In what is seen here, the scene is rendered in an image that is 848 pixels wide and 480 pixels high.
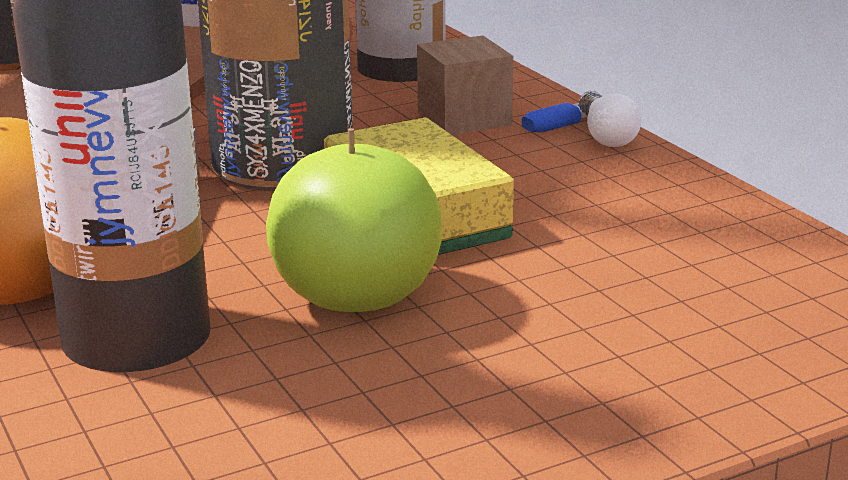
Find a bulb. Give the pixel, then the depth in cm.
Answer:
(611, 117), 71.8 cm

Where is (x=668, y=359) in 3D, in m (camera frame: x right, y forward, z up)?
(0.096, 0.535, -0.047)

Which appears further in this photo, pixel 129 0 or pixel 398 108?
pixel 398 108

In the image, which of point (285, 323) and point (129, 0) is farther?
point (285, 323)

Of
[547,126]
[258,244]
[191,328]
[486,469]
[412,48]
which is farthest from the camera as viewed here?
[412,48]

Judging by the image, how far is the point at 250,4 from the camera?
641mm

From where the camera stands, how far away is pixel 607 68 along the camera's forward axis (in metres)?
3.318

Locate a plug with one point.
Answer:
(552,117)

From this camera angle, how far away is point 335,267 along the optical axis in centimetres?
53.6

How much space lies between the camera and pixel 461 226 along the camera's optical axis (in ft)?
2.028

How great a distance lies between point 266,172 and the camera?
0.678 metres

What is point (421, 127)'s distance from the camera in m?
0.678

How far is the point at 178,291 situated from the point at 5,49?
1.178ft

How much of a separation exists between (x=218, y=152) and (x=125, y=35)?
215 millimetres

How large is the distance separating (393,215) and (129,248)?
0.102 metres

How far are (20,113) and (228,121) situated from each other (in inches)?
6.24

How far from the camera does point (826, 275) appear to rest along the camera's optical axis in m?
0.598

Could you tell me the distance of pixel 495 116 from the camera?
75.9cm

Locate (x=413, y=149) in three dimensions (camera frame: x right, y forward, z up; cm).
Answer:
(-0.5, 65.2, 4.3)
